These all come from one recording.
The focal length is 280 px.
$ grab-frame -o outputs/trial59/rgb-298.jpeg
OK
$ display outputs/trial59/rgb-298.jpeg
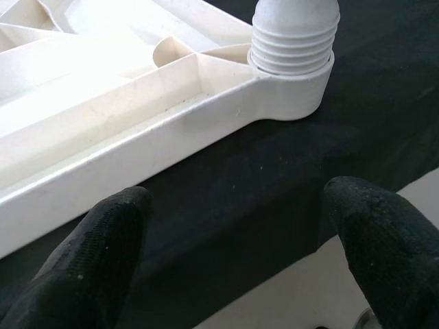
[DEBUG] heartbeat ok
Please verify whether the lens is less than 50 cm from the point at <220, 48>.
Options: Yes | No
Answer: Yes
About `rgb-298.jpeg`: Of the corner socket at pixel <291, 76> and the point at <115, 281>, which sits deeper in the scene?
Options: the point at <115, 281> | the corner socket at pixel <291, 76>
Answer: the corner socket at pixel <291, 76>
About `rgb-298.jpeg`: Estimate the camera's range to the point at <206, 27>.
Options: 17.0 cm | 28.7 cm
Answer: 28.7 cm
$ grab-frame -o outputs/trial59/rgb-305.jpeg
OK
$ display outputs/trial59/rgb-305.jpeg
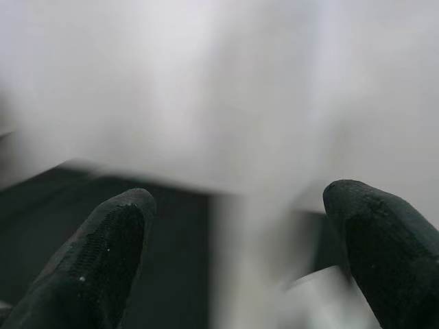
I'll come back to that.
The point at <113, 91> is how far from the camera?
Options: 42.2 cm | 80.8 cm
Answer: 80.8 cm
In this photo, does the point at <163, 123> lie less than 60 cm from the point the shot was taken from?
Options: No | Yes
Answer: No
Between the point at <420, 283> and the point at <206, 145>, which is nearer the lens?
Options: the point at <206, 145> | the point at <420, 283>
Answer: the point at <420, 283>
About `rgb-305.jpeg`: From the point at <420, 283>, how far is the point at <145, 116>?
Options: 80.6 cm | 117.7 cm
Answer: 80.6 cm
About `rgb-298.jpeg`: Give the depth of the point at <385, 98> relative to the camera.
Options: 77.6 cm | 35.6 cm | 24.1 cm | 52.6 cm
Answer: 24.1 cm
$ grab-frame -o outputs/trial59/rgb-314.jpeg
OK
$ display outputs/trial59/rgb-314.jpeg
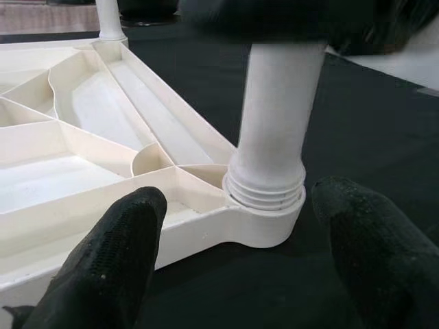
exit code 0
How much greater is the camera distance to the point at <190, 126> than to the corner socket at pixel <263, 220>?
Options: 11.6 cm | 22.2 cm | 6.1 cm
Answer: 11.6 cm
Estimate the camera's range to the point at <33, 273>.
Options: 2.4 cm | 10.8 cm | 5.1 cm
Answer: 10.8 cm
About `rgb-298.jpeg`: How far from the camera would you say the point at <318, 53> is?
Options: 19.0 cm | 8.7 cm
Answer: 19.0 cm
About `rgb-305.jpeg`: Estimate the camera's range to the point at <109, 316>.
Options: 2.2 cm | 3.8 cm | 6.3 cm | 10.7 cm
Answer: 6.3 cm
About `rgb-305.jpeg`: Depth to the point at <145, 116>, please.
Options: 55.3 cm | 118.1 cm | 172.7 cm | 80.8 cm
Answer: 80.8 cm
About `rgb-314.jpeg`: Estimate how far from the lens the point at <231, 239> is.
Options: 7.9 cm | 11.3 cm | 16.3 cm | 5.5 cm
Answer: 16.3 cm
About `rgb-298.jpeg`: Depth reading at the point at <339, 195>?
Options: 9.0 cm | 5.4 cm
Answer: 9.0 cm
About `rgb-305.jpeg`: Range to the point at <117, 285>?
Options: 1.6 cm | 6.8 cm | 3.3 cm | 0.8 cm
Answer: 6.8 cm
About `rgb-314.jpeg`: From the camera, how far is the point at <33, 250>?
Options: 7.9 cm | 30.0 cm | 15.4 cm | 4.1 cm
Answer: 15.4 cm
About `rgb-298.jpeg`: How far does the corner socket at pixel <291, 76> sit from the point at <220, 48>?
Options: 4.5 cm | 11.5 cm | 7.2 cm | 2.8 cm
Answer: 7.2 cm
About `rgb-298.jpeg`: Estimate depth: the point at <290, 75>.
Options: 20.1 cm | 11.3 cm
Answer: 20.1 cm
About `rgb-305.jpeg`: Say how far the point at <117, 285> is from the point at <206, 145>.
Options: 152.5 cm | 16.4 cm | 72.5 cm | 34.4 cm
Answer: 72.5 cm
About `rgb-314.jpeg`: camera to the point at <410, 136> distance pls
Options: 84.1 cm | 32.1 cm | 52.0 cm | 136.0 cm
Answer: 32.1 cm
